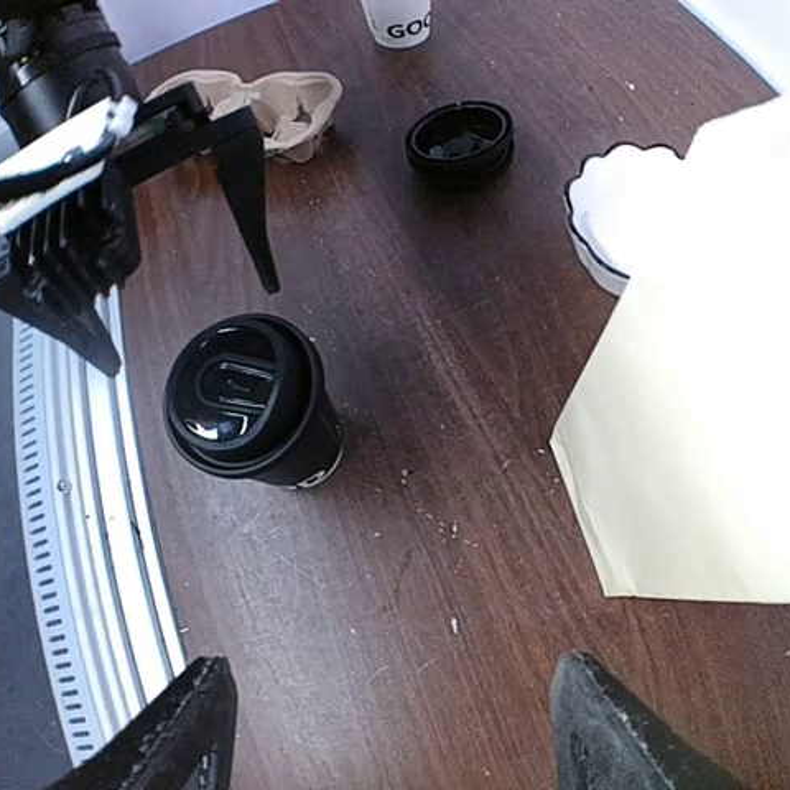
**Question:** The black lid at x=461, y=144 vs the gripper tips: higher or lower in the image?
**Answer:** Higher.

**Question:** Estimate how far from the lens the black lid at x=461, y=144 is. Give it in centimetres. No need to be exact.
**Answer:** 43 centimeters.

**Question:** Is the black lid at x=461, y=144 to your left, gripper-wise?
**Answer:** No.

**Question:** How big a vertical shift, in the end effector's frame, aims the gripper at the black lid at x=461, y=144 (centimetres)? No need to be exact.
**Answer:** 10 centimeters up.

